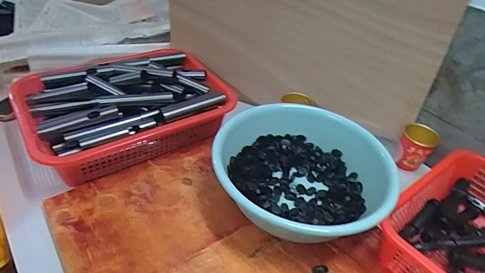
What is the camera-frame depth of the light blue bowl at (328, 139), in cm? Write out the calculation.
Opposite edges: (213, 170), (398, 170)
Actual size across the line of sight ≈ 32.6 cm
Size in the image = 398 - 213 = 185 px
Focal length ≈ 330 px
Depth = focal length × actual size / size in the image = 330 × 32.6 / 185 = 58.2 cm
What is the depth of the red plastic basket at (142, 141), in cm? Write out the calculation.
Opposite edges: (28, 154), (230, 87)
Actual size across the line of sight ≈ 44.5 cm
Size in the image = √((230 - 28)² + (154 - 87)²) = 213 px
Depth = focal length × actual size / size in the image = 330 × 44.5 / 213 = 68.9 cm
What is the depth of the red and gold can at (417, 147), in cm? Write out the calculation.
Opposite edges: (425, 125), (405, 171)
Actual size across the line of sight ≈ 10.8 cm
Size in the image = √((425 - 405)² + (171 - 125)²) = 50 px
Depth = focal length × actual size / size in the image = 330 × 10.8 / 50 = 71.3 cm
